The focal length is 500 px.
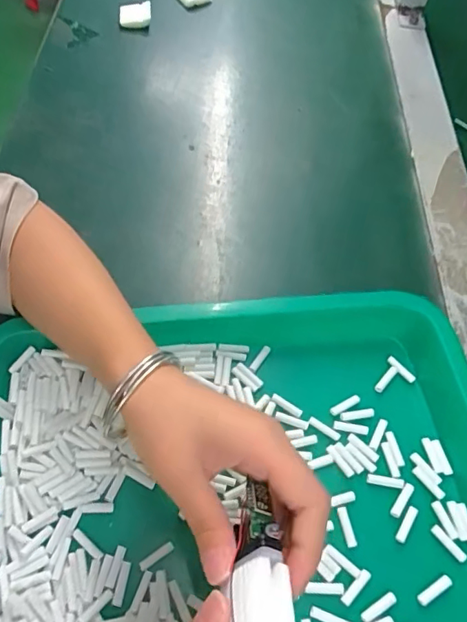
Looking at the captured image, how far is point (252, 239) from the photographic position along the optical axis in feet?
1.414

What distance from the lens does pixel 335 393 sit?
0.358 metres

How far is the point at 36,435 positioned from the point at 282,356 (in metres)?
0.179

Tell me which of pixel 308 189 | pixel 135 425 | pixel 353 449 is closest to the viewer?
pixel 135 425

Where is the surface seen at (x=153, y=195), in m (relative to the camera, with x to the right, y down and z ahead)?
(-0.072, -0.103, 0.442)

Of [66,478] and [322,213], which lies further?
[322,213]

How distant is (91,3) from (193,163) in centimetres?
27.7

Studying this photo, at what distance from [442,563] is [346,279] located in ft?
0.678

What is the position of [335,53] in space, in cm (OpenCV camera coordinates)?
(11.3, -29.2, 57.7)

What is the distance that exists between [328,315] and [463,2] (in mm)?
725

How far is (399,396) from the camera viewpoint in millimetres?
365

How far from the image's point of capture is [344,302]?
37.0 cm

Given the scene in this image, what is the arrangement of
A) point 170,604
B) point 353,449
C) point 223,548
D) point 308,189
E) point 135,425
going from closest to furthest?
point 223,548 → point 135,425 → point 170,604 → point 353,449 → point 308,189

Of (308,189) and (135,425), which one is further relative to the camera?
(308,189)

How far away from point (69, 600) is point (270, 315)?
0.711 feet

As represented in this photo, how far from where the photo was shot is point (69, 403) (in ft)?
1.072

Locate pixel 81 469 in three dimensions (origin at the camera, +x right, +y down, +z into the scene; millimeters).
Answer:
(-97, 100, 309)

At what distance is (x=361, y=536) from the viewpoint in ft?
1.029

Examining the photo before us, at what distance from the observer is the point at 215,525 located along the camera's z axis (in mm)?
225

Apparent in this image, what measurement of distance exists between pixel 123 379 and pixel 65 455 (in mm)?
87

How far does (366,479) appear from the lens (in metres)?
0.331

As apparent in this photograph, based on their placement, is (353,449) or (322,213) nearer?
(353,449)

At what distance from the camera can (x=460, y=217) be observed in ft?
1.555
